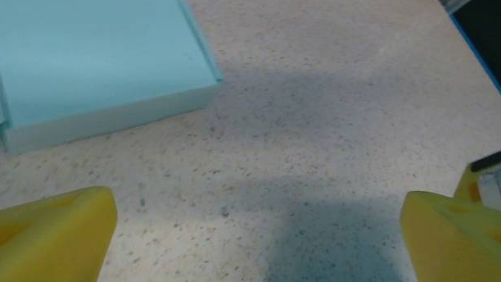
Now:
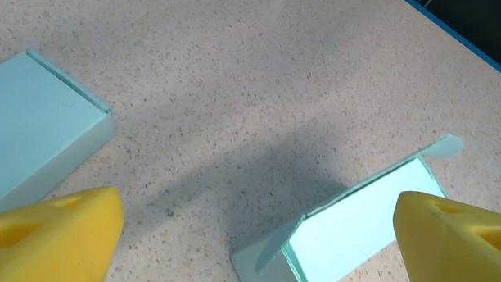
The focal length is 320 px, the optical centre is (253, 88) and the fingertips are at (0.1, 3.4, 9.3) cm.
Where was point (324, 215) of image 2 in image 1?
out of view
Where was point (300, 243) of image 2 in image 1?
out of view
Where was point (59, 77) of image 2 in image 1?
[192, 29]
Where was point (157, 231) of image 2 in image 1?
[206, 224]
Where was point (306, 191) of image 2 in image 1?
[363, 268]
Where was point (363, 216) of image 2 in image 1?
out of view
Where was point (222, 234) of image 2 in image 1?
[265, 265]
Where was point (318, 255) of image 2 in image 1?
out of view
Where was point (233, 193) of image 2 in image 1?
[292, 227]
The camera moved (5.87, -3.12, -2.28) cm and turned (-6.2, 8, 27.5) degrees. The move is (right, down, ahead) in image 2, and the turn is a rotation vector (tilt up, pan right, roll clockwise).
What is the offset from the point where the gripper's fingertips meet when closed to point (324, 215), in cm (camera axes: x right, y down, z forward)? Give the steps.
Same point in image 1: out of view, so can't triangulate
Depth by eye ≈ 21.0 cm
Right of the camera = (x - centre x) × depth / focal length = (324 - 253) × 21.0 / 320 = 4.7 cm
Down from the camera = (y - centre y) × depth / focal length = (215 - 88) × 21.0 / 320 = 8.3 cm
Offset = (right, down, depth) - fingertips = (4.7, 8.3, 21.0) - (0.1, 3.4, 9.3) = (4.6, 4.9, 11.7) cm
Would closing now pinch that exact spot? no
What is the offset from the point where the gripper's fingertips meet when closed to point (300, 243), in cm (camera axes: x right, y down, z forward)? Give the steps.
Same point in image 1: out of view, so can't triangulate
Depth by eye ≈ 19.5 cm
Right of the camera = (x - centre x) × depth / focal length = (300 - 253) × 19.5 / 320 = 2.9 cm
Down from the camera = (y - centre y) × depth / focal length = (243 - 88) × 19.5 / 320 = 9.4 cm
Offset = (right, down, depth) - fingertips = (2.9, 9.4, 19.5) - (0.1, 3.4, 9.3) = (2.8, 6.0, 10.2) cm
Would closing now pinch that exact spot? no
